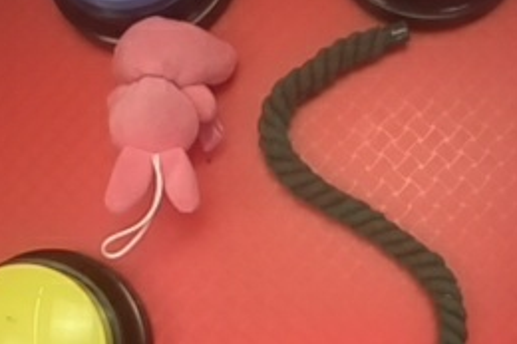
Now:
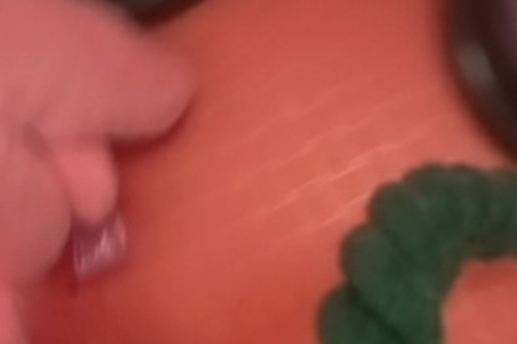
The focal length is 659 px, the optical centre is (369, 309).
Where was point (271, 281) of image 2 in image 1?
[301, 129]
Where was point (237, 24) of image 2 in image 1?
[244, 17]
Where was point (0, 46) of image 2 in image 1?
[150, 47]
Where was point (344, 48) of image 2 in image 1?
[298, 8]
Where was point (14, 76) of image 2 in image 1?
[160, 58]
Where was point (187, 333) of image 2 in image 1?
[269, 168]
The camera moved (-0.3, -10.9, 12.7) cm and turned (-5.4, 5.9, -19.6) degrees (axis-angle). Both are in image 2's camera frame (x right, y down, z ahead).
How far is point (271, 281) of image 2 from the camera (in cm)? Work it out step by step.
Match in image 1: (301, 129)
Lens distortion: small
Without the rotation = (301, 129) rotated by (5.4, -5.9, 19.6) degrees = (308, 34)
Disparity in y = 34 - 281 = -247 px
Pixels from centre = 34 - 309 = -275 px
Depth = (focal length * move down - pixels from centre * move ahead) / disparity = (659 * (-10.9) - (-275) * 12.7) / (-247) = (-7183.1 - (-3492.5)) / (-247) = -3690.6 / (-247) = 14.9 cm
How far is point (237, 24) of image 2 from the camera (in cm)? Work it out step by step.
Match in image 1: (244, 17)
Lens distortion: too large to triangulate
Depth by eye ~ 14.5 cm
